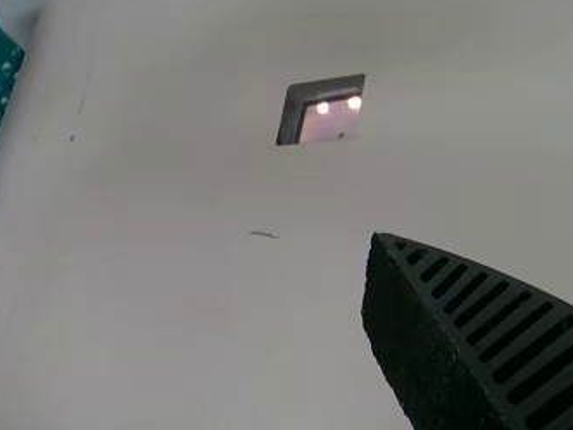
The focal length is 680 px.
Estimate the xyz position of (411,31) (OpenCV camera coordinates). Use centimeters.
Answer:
(8.2, -12.3, 48.4)

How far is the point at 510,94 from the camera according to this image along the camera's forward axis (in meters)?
0.430

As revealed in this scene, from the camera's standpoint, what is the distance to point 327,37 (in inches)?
20.51

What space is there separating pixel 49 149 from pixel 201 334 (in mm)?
286

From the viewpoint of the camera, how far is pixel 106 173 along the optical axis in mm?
586

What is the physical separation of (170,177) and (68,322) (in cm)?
14.6

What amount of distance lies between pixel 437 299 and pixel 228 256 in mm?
387

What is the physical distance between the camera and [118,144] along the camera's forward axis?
59.4 cm

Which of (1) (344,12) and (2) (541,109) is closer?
(2) (541,109)

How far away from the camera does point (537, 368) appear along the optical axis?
8.4cm

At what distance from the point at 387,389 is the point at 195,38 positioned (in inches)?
13.91

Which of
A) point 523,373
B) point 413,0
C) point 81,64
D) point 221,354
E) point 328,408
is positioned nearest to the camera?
point 523,373

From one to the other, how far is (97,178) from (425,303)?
1.724 feet

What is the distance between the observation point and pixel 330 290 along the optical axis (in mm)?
432

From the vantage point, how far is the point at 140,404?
0.467 m

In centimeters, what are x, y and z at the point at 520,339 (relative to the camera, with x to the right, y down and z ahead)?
(2.9, 1.6, 8.9)

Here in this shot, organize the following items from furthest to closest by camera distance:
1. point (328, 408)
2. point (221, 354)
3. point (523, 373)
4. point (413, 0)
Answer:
point (413, 0), point (221, 354), point (328, 408), point (523, 373)

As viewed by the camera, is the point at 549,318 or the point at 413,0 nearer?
the point at 549,318

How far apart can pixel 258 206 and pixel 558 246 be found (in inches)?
7.75

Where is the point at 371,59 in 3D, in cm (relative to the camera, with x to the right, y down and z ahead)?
(5.7, -10.7, 49.1)

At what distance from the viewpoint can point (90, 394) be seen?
49.2 cm

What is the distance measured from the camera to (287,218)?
0.471 metres

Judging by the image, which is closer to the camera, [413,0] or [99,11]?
[413,0]
